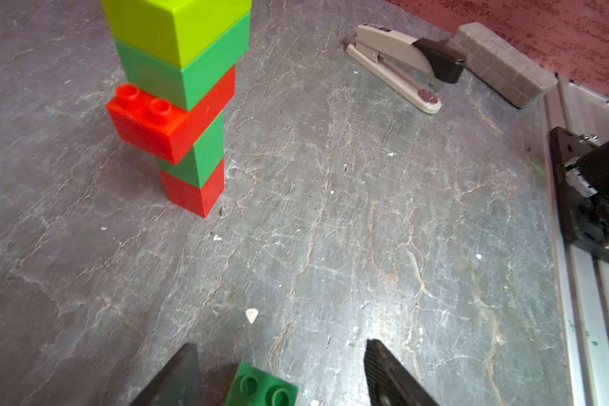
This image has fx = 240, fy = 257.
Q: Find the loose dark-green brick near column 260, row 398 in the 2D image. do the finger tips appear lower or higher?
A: higher
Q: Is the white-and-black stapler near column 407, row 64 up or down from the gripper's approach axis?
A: up
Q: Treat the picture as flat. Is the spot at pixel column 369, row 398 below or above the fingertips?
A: below
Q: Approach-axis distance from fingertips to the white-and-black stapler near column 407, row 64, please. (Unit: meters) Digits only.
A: 0.303
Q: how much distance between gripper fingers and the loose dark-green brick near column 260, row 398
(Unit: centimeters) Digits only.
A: 4.0
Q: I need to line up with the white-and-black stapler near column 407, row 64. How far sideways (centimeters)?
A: 16.3 to the right
